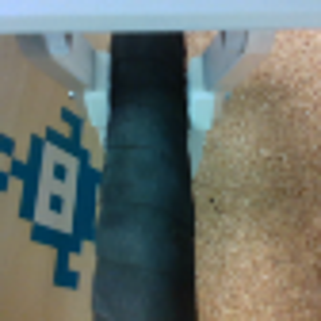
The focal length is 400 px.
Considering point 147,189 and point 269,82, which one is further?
point 269,82

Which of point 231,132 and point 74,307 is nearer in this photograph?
point 74,307

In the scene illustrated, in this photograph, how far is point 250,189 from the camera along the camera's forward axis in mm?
273

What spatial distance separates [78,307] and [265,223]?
0.437 ft

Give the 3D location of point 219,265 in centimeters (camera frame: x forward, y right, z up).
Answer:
(26.3, 3.6, -6.8)

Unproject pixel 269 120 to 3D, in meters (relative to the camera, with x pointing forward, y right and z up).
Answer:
(0.285, 0.074, 0.029)

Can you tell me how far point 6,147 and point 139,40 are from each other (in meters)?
0.071

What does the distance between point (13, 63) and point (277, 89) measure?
0.183 m

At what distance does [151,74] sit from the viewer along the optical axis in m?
0.146

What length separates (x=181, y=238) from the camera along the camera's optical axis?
5.05 inches

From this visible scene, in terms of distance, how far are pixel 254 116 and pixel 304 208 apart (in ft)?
0.252

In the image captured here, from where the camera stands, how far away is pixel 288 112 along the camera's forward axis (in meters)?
0.280

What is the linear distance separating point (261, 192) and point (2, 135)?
0.553ft

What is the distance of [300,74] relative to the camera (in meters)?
0.287

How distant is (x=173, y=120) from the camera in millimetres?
143

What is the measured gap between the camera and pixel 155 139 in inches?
5.39

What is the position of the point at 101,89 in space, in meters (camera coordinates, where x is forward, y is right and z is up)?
(0.143, -0.022, 0.025)

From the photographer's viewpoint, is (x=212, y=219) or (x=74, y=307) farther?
(x=212, y=219)

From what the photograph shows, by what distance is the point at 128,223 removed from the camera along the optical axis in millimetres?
126

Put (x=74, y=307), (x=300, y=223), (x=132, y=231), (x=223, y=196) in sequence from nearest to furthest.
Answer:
1. (x=132, y=231)
2. (x=74, y=307)
3. (x=300, y=223)
4. (x=223, y=196)

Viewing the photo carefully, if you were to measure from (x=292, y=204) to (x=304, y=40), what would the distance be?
12.4 centimetres

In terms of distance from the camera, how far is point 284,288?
0.240 m

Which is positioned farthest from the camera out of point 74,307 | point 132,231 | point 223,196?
point 223,196
